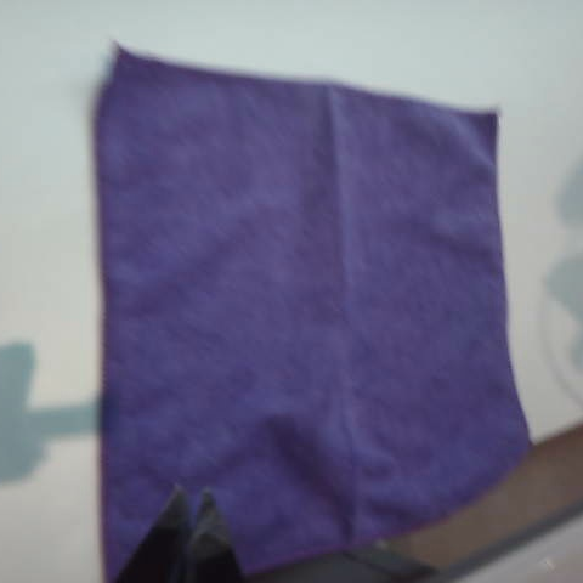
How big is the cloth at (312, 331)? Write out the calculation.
Real size ≈ 29.0 cm
Edge pixels: (308, 83), (317, 553)
Size in pixels = √((317 - 308)² + (553 - 83)²) = 470 px
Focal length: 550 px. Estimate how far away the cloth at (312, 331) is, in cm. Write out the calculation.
Depth = focal length · real size / size in pixels = 550 · 29.0 / 470 = 33.9 cm
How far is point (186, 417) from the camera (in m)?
0.303
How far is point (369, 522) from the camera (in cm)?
34.3
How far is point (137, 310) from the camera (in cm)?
29.8
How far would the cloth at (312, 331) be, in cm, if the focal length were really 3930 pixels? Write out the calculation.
Depth = focal length · real size / size in pixels = 3930 · 29.0 / 470 = 242.5 cm
